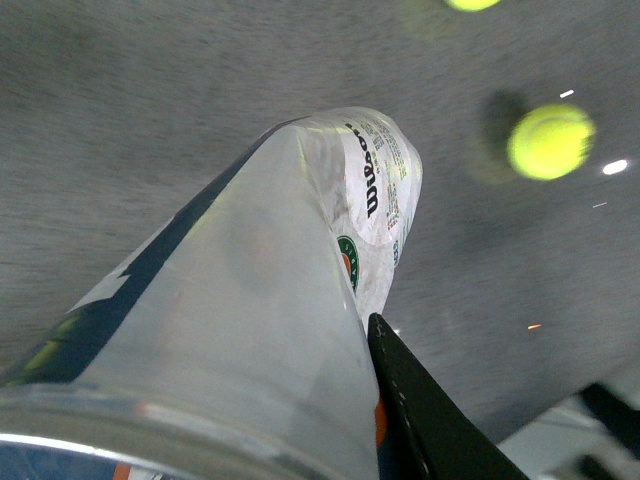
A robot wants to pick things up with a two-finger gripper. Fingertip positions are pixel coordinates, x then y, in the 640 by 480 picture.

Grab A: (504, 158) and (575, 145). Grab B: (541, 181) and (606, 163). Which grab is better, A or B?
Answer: A

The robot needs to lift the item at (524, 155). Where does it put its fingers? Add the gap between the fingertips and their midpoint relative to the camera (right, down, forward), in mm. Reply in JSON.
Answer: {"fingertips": [[540, 188], [543, 98]], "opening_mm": 82, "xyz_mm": [205, -94, 366]}

